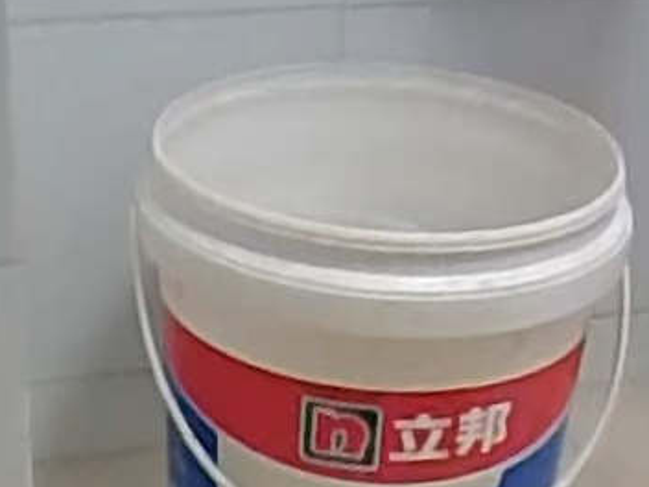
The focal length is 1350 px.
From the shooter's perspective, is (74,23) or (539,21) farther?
(539,21)

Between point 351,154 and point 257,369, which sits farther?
point 351,154

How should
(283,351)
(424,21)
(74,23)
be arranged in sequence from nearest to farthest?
(283,351)
(74,23)
(424,21)

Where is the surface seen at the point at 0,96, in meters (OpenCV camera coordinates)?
(-0.259, -0.117, 1.071)

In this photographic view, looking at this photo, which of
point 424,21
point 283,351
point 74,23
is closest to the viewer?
point 283,351

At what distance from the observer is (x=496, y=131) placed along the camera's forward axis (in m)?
0.99

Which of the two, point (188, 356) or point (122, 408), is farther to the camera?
point (122, 408)

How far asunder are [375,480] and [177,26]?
0.39m

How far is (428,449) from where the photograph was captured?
801mm

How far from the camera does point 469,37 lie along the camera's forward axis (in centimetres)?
115.7

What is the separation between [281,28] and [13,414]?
1.504 ft

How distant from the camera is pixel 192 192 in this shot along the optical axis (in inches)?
29.50

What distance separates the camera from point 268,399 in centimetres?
79.4

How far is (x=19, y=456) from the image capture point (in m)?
0.70

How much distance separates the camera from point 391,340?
0.75 m

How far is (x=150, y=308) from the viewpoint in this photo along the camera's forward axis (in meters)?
0.84

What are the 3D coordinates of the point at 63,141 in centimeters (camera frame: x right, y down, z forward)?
(-22.3, -8.8, 114.7)

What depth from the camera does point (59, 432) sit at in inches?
44.37

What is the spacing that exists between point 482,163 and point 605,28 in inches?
9.19

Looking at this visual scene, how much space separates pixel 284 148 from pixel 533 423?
279 millimetres

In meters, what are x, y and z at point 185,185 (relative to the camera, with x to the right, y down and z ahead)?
(-0.078, -0.033, 0.754)

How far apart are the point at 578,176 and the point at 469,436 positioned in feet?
0.96

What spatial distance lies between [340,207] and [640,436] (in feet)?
1.24
